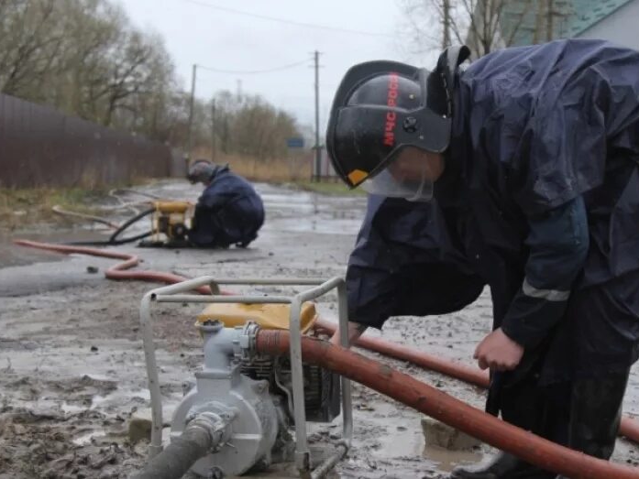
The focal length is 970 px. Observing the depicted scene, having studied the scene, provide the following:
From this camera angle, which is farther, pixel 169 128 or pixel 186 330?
pixel 169 128

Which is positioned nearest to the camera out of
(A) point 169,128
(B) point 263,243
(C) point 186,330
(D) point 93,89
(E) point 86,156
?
(C) point 186,330

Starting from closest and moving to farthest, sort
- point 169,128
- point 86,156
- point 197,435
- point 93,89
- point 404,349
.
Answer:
point 197,435, point 404,349, point 86,156, point 93,89, point 169,128

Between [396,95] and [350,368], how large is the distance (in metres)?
0.83

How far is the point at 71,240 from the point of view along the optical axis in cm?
1382

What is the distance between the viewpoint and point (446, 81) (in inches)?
116

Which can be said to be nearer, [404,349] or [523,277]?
[523,277]

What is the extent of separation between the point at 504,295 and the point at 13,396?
239 cm

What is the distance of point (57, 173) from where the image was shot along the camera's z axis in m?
25.7

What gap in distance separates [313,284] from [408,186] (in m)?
0.64

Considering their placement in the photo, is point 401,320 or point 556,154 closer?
point 556,154

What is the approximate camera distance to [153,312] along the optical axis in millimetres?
6865

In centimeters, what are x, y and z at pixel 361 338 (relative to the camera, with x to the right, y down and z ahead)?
(24, 56, 544)

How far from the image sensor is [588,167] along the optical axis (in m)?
2.82

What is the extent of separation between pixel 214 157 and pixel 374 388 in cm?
7569

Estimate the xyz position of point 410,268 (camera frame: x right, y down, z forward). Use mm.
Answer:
(329, 106, 3504)

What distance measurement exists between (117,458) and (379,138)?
1.53 metres

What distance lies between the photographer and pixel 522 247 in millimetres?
3115

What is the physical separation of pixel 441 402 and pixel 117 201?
23512 mm

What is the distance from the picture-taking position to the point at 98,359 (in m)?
5.35

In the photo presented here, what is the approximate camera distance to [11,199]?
62.0ft

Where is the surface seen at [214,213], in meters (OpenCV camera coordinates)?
(-1.39, -0.34, 12.84)

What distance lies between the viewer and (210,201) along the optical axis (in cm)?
1262
